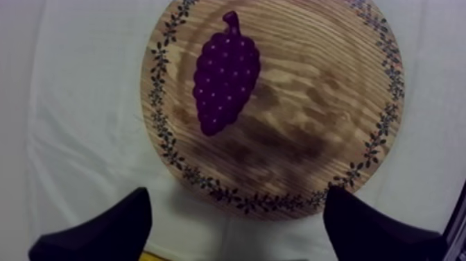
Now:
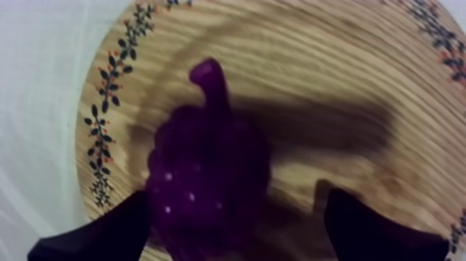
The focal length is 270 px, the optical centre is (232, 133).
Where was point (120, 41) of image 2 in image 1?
[179, 7]
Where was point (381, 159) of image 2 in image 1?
[323, 67]
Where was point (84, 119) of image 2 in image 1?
[151, 51]
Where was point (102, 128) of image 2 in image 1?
[163, 55]
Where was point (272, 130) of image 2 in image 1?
[261, 52]
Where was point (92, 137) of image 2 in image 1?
[155, 61]
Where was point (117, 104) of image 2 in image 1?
[174, 41]
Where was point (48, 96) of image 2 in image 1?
[118, 42]
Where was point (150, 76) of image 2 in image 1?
[195, 25]
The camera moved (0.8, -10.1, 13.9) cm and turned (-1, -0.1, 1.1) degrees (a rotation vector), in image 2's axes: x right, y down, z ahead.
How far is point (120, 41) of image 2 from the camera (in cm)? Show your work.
Match in image 1: (179, 7)
Lens distortion: too large to triangulate
Estimated depth ≈ 17.3 cm
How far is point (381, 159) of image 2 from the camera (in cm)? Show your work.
Match in image 1: (323, 67)
Lens distortion: too large to triangulate
Estimated depth ≈ 15.6 cm
